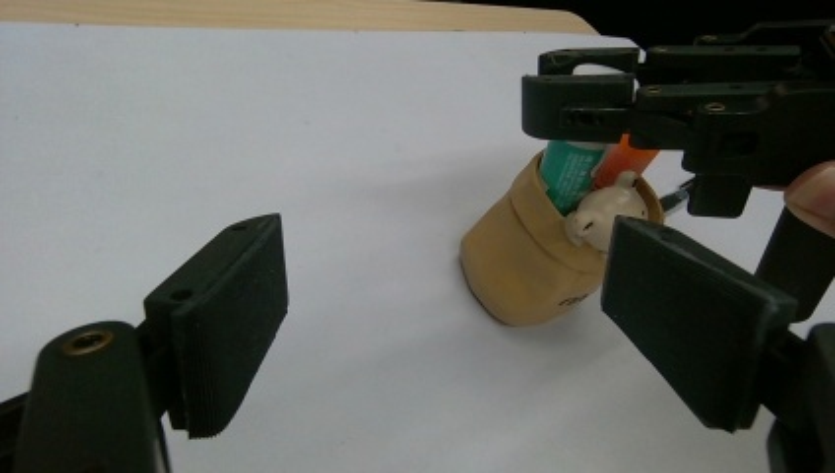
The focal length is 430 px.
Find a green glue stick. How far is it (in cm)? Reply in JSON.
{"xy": [572, 158], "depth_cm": 18.1}
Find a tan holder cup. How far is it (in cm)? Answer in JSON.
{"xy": [532, 272], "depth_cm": 20.8}
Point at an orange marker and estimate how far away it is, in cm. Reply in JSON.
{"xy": [625, 158], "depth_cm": 18.1}
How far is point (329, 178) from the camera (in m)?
0.266
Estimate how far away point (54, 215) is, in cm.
20.1
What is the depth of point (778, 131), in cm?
11.9
